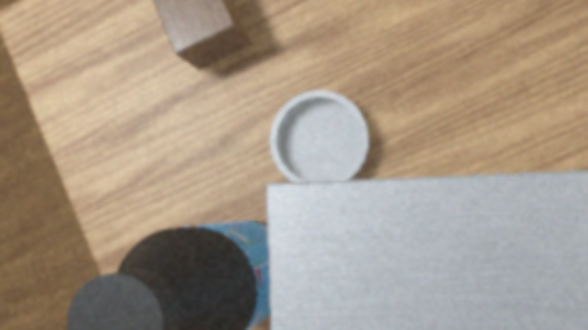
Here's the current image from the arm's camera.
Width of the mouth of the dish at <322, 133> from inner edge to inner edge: 4.8 cm
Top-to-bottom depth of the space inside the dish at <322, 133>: 1.1 cm
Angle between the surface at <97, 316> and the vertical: 90°
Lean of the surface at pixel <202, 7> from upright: 90°
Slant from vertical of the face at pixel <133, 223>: 90°
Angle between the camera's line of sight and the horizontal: 78°
